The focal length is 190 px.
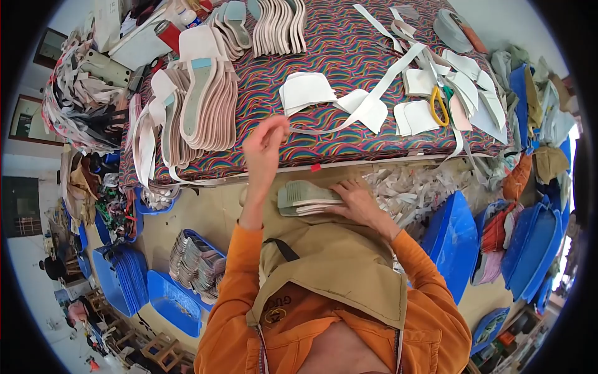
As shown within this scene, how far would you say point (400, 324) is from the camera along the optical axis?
0.151 meters

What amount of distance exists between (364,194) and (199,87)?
433 millimetres

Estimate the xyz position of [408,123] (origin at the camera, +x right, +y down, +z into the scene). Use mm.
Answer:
(259, -142, 376)

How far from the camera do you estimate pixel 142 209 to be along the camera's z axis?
45.84 inches

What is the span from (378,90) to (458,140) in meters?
0.254

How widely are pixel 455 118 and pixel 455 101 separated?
0.154 feet

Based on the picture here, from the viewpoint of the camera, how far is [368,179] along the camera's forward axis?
1.056m

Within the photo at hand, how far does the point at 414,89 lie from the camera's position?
365 millimetres

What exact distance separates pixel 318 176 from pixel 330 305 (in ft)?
1.244

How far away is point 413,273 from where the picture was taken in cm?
34.8

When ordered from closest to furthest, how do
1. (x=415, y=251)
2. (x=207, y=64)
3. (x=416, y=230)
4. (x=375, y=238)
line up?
(x=207, y=64), (x=415, y=251), (x=375, y=238), (x=416, y=230)

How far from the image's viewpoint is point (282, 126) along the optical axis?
0.339 metres

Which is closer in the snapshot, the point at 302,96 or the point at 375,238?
the point at 302,96

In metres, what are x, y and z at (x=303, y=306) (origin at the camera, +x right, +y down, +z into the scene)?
(0.008, 0.156, 0.210)

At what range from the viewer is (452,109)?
13.54 inches

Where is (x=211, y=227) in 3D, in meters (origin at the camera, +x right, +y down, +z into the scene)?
(-0.611, 0.309, 1.256)

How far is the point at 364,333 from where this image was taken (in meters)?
0.152

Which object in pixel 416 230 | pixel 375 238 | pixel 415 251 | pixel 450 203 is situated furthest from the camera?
pixel 416 230

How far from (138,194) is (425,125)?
1.756m

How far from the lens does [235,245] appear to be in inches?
14.00

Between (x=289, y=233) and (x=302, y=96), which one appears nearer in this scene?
(x=302, y=96)

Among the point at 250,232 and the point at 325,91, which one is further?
the point at 325,91

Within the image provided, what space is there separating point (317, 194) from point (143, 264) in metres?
1.868
